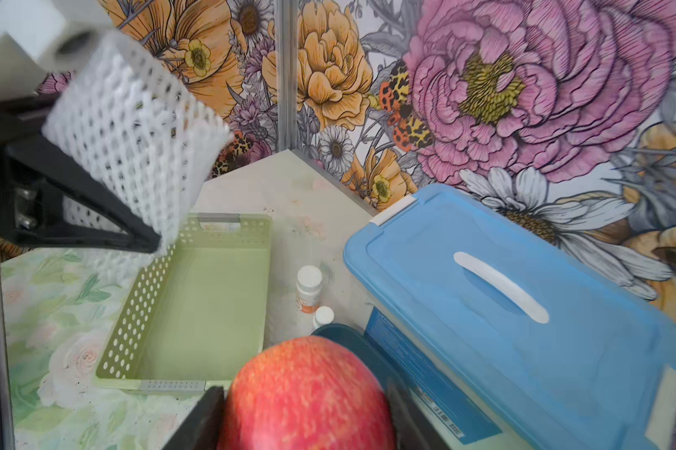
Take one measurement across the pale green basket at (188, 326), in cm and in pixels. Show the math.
Physical span ≈ 21.7 cm
Edge pixels: (127, 297), (265, 309)
Span in pixels = √((265 - 127)² + (309 - 297)²) = 139 px
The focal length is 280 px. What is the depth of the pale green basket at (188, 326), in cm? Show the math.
Depth = focal length × physical span / span in pixels = 280 × 21.7 / 139 = 43.7 cm
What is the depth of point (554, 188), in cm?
40.9
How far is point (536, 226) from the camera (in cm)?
44.8
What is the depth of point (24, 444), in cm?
36.3
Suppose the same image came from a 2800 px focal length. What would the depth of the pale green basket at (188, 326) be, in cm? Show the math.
Depth = focal length × physical span / span in pixels = 2800 × 21.7 / 139 = 437.1 cm
